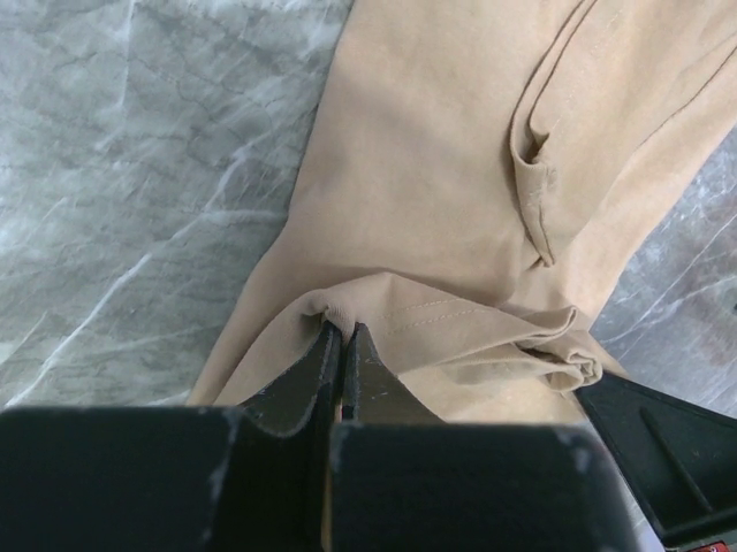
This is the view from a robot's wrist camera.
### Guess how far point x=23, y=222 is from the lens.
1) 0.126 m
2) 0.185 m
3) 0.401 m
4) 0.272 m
1

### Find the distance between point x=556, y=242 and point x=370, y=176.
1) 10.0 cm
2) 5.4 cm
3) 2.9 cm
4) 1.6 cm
1

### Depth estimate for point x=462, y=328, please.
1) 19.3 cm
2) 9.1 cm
1

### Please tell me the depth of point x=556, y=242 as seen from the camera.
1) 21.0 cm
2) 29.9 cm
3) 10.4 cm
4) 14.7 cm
1

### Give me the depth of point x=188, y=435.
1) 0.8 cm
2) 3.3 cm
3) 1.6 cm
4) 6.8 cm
2

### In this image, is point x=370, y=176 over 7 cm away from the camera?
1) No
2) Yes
2

